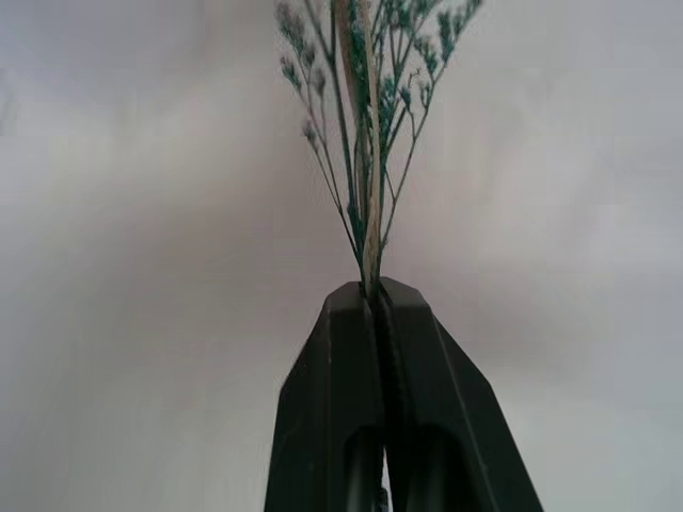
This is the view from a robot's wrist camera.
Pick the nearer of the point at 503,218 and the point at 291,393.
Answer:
The point at 291,393
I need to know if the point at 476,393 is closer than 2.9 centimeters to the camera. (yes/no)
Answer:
No
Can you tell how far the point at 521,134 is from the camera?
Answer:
13.6 centimeters
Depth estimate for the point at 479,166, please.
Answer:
13.6 centimeters
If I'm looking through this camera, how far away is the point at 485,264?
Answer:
13.1 centimeters
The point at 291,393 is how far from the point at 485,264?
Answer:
8.6 centimeters
